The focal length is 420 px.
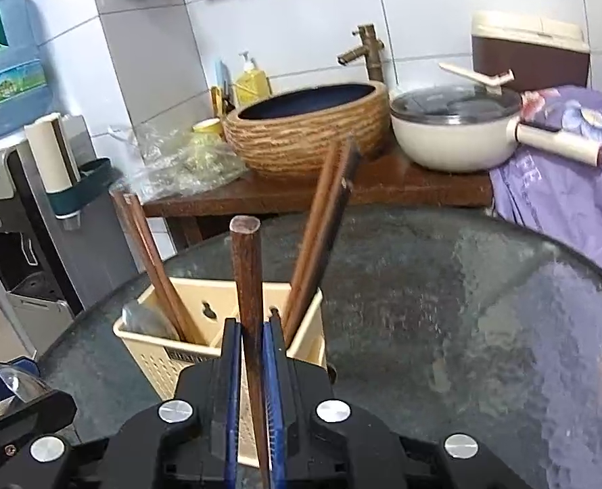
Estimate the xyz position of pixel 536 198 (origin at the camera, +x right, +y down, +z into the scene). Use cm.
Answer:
(43.4, -7.7, 67.1)

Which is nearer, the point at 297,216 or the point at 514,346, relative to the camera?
the point at 514,346

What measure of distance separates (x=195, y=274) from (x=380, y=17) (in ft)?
2.823

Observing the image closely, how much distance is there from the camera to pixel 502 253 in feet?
1.749

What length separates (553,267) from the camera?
0.480 m

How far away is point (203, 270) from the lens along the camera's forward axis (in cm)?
65.5

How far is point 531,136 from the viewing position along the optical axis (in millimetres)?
647

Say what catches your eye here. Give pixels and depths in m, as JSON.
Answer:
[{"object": "single brown chopstick", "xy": [249, 300], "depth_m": 0.120}, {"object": "basket", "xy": [182, 347], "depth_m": 0.257}]

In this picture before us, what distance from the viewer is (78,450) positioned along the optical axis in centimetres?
6.7

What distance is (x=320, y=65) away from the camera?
1134 mm

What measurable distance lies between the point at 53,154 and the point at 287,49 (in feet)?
2.382

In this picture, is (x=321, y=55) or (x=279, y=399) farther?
(x=321, y=55)

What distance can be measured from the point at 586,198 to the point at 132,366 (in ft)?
2.481

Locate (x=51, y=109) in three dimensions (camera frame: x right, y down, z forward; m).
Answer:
(-0.659, -0.358, 0.923)

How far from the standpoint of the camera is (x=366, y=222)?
0.694 meters

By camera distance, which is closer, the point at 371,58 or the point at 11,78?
the point at 11,78

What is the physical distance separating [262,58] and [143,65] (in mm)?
372

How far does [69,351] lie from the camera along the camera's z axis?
1.693ft
